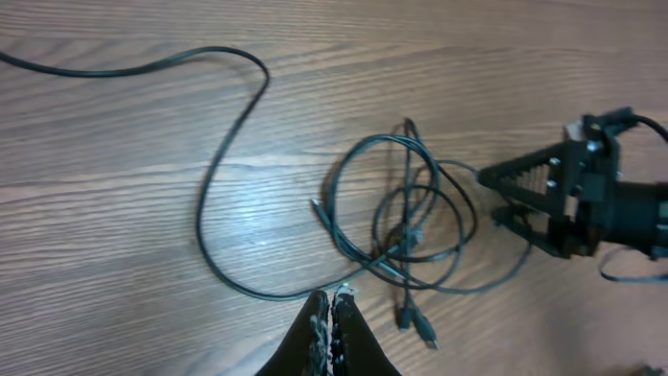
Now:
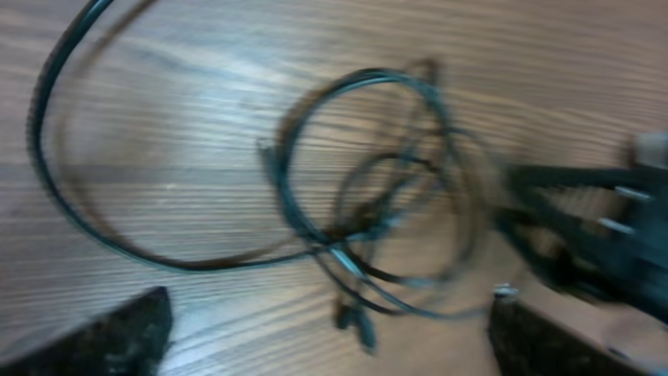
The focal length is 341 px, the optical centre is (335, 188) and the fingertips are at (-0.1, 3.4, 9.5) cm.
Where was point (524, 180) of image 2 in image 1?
[494, 176]
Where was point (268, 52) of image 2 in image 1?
[301, 147]
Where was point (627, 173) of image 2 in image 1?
[550, 150]
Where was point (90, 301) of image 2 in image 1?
[228, 330]
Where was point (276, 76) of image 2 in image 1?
[309, 160]
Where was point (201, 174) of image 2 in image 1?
[280, 231]
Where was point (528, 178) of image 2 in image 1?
[496, 173]
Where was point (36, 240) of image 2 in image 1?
[192, 293]
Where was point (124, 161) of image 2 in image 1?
[233, 232]
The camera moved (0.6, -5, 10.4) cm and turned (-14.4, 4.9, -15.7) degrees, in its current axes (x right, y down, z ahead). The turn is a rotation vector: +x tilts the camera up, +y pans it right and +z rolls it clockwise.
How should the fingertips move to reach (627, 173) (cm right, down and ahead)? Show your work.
In image 1: (550, 150)
Lens distortion: small
Without the rotation = (550, 150) rotated by (14.4, -4.9, 15.7) degrees = (532, 121)
Disparity in x = 532 - 627 = -95 px
Pixels from centre = 532 - 335 = 197 px
Depth = (focal length × move right - pixels from centre × move ahead) / disparity = (341 × 0.6 - 197 × 10.4) / (-95) = (204.6 - 2048.8) / (-95) = -1844.2 / (-95) = 19.4 cm
Right of the camera ≈ 16.9 cm
Down from the camera ≈ -0.8 cm
Offset = (right, down, depth) - fingertips = (16.9, -0.8, 19.4) - (-0.1, 3.4, 9.5) = (17.0, -4.2, 9.9) cm
If I closed now, would that point be between the fingertips? no
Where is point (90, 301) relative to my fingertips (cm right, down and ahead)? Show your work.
In image 1: (228, 330)
Lens distortion: small
Without the rotation = (228, 330) rotated by (14.4, -4.9, 15.7) degrees = (180, 205)
Disparity in y = 205 - 301 = -96 px
Pixels from centre = 205 - 188 = 17 px
Depth = (focal length × move down - pixels from centre × move ahead) / disparity = (341 × (-5) - 17 × 10.4) / (-96) = (-1705 - 176.8) / (-96) = -1881.8 / (-96) = 19.6 cm
Right of the camera ≈ -14.3 cm
Down from the camera ≈ 6.6 cm
Offset = (right, down, depth) - fingertips = (-14.3, 6.6, 19.6) - (-0.1, 3.4, 9.5) = (-14.2, 3.2, 10.1) cm
If I closed now, would that point be between the fingertips? no
